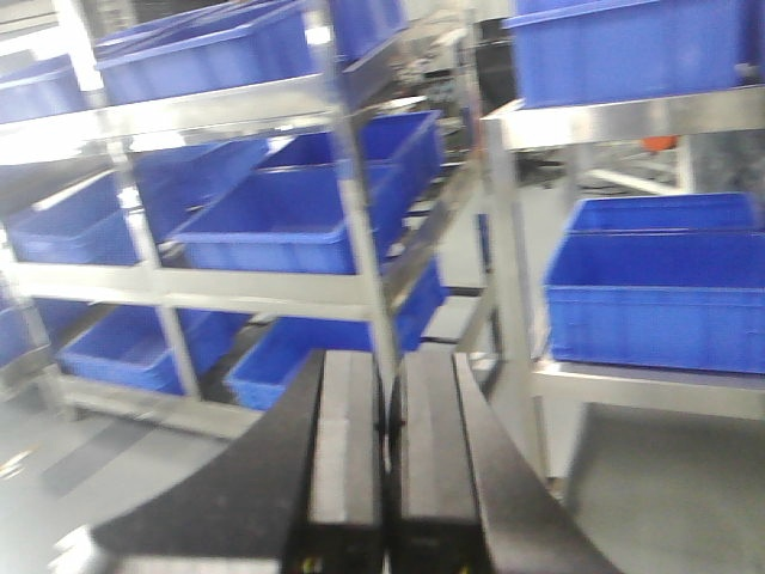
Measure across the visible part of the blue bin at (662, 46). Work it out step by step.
Physical size ≈ 35.1 cm
Opposite edges: (515, 57), (752, 40)
Apparent size = √((752 − 515)² + (57 − 40)²) = 238 px
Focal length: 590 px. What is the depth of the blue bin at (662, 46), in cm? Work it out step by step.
Depth = focal length × physical size / apparent size = 590 × 35.1 / 238 = 87.0 cm
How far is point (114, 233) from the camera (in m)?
1.698
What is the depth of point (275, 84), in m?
1.148
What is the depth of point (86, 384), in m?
1.909
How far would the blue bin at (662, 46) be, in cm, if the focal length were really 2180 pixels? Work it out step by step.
Depth = focal length × physical size / apparent size = 2180 × 35.1 / 238 = 321.5 cm
